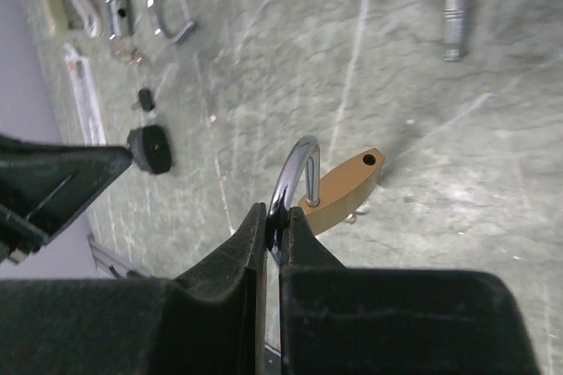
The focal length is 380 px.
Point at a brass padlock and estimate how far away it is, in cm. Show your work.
Pixel: (349, 181)
Edges: (331, 171), (358, 207)
Span in the image = √((358 - 331)² + (207 - 171)²) = 45 px
Physical span ≈ 2.6 cm
Distance = focal length × physical span / span in the image = 380 × 2.6 / 45 = 22.0 cm
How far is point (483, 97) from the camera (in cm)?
19.4
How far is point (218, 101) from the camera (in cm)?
34.9
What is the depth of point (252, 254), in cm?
9.2
